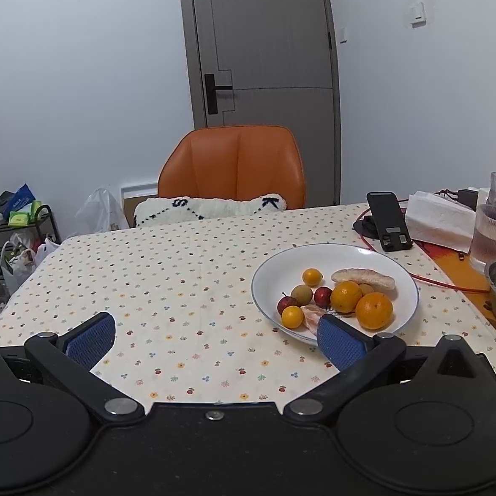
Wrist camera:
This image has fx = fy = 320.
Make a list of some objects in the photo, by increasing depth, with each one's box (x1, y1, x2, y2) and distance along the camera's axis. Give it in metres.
orange fruit: [355, 292, 393, 331], 0.305 m
orange fruit: [281, 306, 304, 329], 0.328 m
orange fruit: [330, 281, 363, 313], 0.338 m
sausage: [331, 268, 395, 291], 0.354 m
brown kiwi: [291, 284, 313, 306], 0.368 m
orange fruit: [302, 268, 323, 286], 0.404 m
white plate: [251, 244, 419, 345], 0.420 m
white tissue pack: [406, 191, 476, 253], 0.457 m
black smartphone: [367, 192, 412, 252], 0.501 m
orange leather chair: [158, 125, 305, 209], 0.981 m

